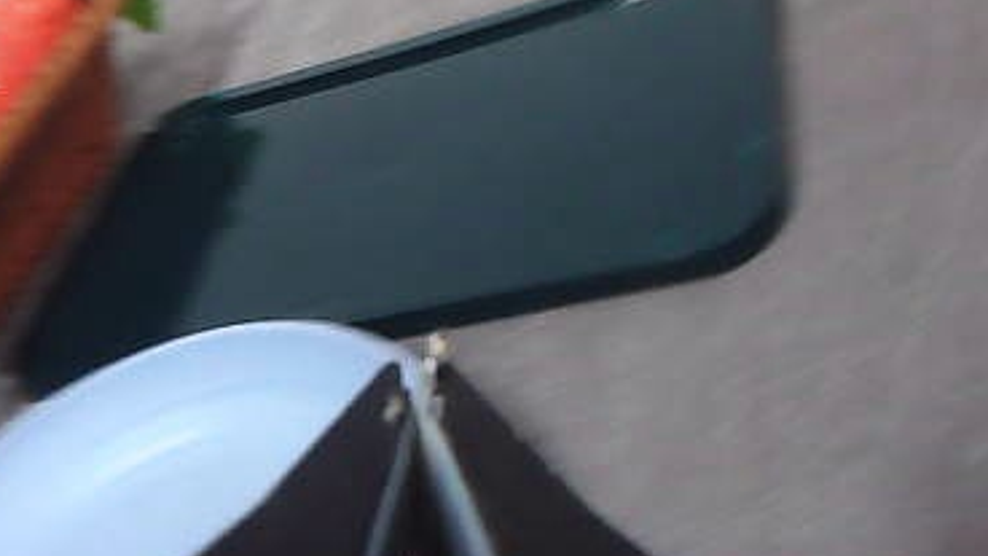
[INFO] forward reach from the gripper tips to the blue plate near (x=127, y=487): 184 mm
[INFO] end effector lateral offset to the blue plate near (x=127, y=487): left: 83 mm
[INFO] Wrist-cam up/down from the tool axis toward the blue plate near (x=127, y=487): down
